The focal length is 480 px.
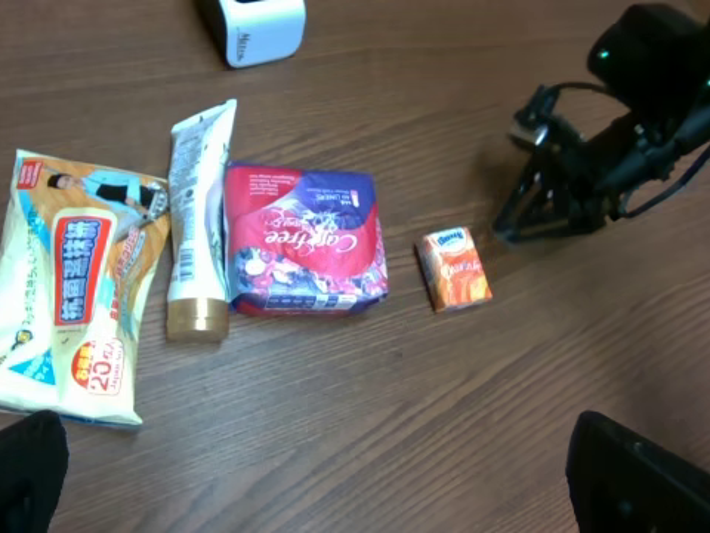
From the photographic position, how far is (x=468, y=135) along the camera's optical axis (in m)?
0.58

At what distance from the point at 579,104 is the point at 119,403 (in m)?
0.66

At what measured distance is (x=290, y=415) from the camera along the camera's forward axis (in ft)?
1.29

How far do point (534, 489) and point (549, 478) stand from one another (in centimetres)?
2.0

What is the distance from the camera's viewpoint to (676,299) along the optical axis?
0.60 meters

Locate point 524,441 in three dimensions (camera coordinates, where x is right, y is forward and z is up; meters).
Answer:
(0.156, 0.461, -0.163)

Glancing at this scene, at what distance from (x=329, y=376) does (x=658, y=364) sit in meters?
0.38

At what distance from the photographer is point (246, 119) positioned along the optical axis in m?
0.48

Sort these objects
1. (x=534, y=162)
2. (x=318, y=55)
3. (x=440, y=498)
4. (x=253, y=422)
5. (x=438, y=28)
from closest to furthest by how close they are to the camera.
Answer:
(x=253, y=422), (x=440, y=498), (x=534, y=162), (x=318, y=55), (x=438, y=28)

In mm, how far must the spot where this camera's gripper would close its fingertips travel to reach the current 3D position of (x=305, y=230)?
305

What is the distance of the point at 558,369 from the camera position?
50.4cm

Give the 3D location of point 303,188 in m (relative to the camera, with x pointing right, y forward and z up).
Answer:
(-0.044, 0.406, 0.066)

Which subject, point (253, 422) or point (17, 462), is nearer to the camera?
point (17, 462)

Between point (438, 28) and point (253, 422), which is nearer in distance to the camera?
point (253, 422)

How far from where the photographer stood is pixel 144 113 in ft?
1.45

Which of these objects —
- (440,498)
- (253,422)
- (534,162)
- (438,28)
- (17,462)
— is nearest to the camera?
(17,462)

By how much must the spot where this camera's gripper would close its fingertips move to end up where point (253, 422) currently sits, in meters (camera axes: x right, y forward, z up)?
(-0.072, 0.284, -0.091)

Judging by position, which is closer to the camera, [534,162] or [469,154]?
[534,162]

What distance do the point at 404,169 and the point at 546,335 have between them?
0.23 m

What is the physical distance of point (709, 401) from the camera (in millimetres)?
559

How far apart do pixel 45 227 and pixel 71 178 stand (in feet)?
0.15

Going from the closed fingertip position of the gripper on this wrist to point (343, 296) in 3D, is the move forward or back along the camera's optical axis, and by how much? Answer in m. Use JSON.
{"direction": "forward", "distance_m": 0.294}

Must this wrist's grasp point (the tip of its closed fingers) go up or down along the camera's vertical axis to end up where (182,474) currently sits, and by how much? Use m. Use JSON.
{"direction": "down", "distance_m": 0.122}

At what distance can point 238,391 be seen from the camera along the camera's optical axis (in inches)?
15.11

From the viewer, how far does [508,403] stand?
469mm

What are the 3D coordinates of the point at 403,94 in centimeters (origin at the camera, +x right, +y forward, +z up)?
(5.5, 56.8, 20.1)

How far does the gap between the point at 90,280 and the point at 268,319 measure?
14.7cm
